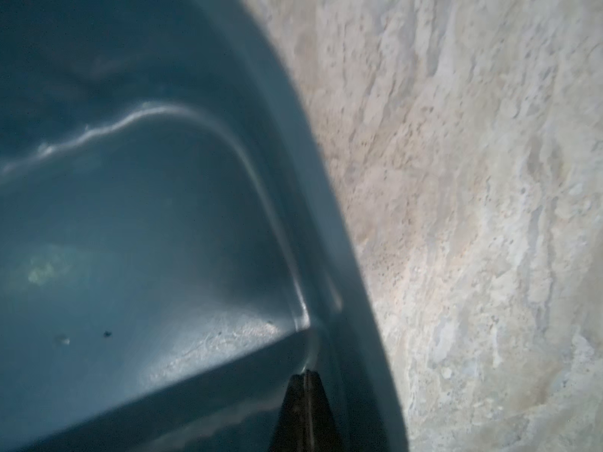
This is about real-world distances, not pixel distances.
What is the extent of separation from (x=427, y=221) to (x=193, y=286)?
11.3 cm

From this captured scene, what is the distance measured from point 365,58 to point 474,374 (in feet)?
0.537

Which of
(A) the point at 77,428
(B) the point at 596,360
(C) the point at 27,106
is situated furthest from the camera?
(B) the point at 596,360

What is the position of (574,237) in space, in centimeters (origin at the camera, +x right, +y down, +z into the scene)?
(14.2, 0.6, 13.0)

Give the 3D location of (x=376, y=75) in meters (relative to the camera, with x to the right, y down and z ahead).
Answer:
(0.031, -0.058, 0.109)

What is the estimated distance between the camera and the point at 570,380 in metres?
0.145

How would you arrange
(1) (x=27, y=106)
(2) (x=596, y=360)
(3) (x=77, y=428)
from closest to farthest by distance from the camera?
(1) (x=27, y=106), (3) (x=77, y=428), (2) (x=596, y=360)

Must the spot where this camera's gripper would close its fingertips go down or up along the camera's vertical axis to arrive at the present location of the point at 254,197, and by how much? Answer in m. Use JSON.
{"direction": "up", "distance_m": 0.068}

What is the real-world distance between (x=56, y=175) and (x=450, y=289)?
183 millimetres

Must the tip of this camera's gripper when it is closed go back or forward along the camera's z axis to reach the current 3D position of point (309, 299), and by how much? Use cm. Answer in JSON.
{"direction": "forward", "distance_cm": 3.1}

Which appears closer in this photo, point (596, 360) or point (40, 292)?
point (40, 292)

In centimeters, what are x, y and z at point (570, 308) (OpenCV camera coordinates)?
(15.0, 4.3, 13.7)

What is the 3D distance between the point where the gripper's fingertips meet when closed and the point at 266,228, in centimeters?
6.3

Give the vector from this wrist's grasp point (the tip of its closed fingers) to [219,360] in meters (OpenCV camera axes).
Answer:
(-0.040, 0.005, 0.030)

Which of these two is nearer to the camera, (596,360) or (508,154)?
(508,154)

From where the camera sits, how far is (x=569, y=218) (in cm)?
12.8

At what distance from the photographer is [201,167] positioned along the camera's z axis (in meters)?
0.110

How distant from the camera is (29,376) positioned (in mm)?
113

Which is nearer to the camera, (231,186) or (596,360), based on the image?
(231,186)

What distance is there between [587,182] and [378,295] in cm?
11.6

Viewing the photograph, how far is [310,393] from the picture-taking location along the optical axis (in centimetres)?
7.7

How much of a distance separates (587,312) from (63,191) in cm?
26.7

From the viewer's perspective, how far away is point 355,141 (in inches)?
4.40

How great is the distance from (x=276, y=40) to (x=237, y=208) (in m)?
0.064

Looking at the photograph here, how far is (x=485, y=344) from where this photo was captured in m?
0.136

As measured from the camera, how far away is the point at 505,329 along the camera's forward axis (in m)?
0.135

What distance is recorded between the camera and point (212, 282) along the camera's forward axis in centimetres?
11.6
